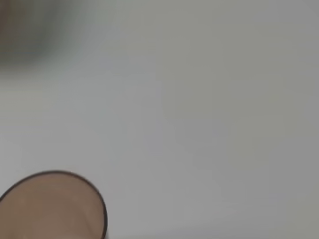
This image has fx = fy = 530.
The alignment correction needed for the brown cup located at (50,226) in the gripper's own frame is 72 millimeters to the left and 158 millimeters down.
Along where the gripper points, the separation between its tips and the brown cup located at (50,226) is 190 millimeters.
